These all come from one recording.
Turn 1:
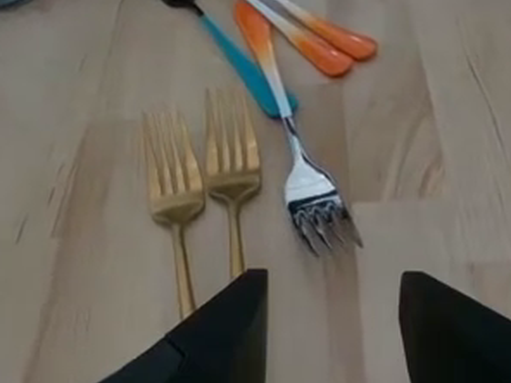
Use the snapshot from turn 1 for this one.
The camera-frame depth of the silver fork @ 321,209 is ten inches.
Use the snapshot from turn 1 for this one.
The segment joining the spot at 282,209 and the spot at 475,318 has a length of seven inches.
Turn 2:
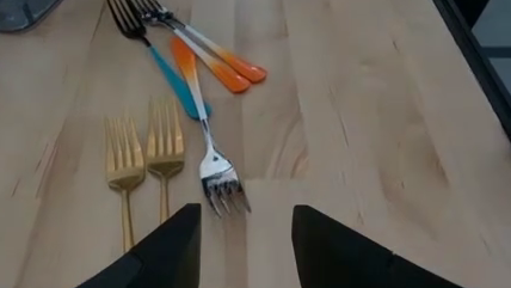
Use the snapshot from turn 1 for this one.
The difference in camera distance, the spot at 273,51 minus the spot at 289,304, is four inches.
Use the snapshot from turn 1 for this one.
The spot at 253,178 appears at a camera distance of eleven inches.
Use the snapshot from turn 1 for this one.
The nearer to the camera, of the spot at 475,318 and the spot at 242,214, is the spot at 475,318.
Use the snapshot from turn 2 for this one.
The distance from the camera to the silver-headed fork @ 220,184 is ten inches.
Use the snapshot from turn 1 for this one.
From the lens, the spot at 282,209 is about ten inches away.
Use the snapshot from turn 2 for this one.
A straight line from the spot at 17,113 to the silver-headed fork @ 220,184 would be seven inches long.
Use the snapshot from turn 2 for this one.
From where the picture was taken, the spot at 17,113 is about twelve inches away.
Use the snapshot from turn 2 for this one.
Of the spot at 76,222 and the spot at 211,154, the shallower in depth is the spot at 76,222.
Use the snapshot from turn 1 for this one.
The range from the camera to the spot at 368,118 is eleven inches.
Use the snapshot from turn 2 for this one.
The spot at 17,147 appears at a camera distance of eleven inches.
